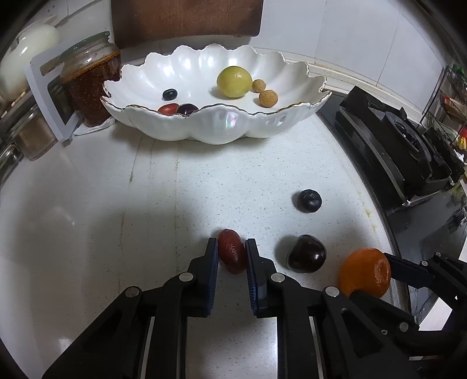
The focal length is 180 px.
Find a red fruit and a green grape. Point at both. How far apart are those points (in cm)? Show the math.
Red fruit: at (232, 254), depth ≈ 11.2 cm
Green grape: at (234, 80), depth ≈ 19.8 cm
Offset in the image plane ≈ 18.9 cm
Depth offset = 19.8 - 11.2 = 8.6 cm
Distance = √(offset in the image plane² + depth offset²) = √(18.9² + 8.6²) = 20.8 cm
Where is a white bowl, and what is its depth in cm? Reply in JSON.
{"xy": [222, 120], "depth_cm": 11.4}
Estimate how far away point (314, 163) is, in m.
0.180
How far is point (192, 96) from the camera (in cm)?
22.9
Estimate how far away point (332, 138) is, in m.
0.209
